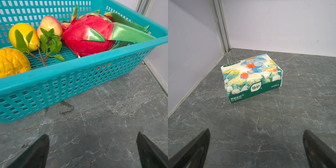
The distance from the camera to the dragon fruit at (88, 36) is 20.0 cm.
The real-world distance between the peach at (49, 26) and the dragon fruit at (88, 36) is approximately 9.0 cm.
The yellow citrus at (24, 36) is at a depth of 22.7 cm.
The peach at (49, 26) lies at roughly 22.7 cm from the camera.
